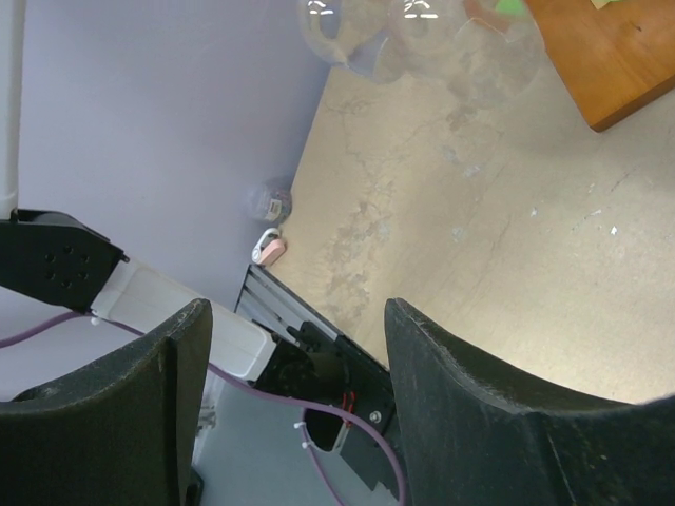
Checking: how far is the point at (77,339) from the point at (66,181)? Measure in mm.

248 millimetres.

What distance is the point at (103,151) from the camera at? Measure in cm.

60.6 centimetres.

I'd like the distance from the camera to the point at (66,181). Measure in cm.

59.0 centimetres.

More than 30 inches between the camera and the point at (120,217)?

No.

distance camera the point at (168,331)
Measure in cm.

10.8 centimetres.

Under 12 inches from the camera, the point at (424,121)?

No.

